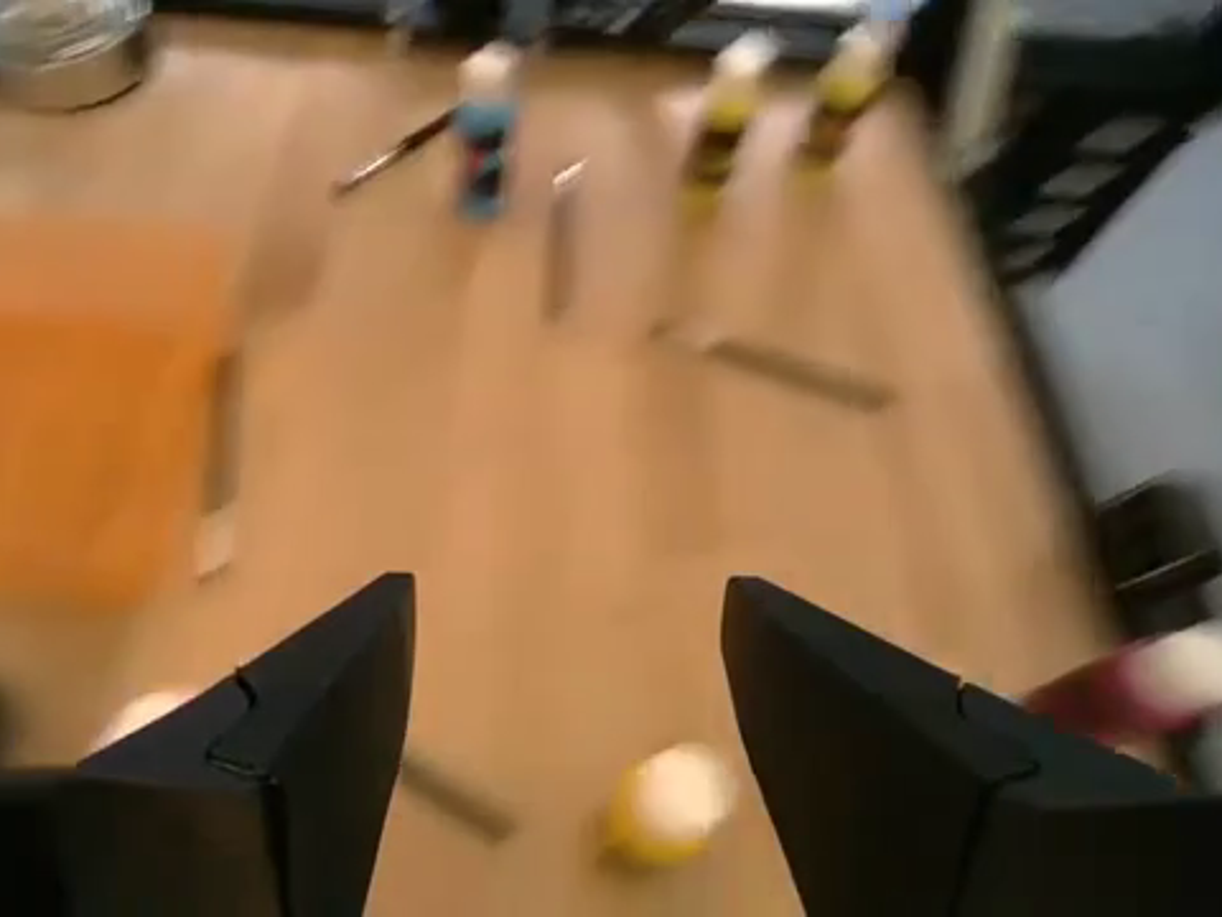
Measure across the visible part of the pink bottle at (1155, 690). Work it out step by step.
Physical size ≈ 3.4 cm
Opposite edges: (1134, 643), (1172, 729)
Apparent size = √((1172 − 1134)² + (729 − 643)²) = 94 px
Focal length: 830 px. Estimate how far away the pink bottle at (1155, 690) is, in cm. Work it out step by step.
Distance from the camera = focal length × physical size ÷ apparent size = 830 × 3.4 ÷ 94 = 30.0 cm
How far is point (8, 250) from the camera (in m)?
0.496
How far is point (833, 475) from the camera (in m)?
0.451
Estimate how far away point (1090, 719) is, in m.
0.338
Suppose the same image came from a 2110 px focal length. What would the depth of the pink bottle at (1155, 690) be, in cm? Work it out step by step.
Distance from the camera = focal length × physical size ÷ apparent size = 2110 × 3.4 ÷ 94 = 76.3 cm
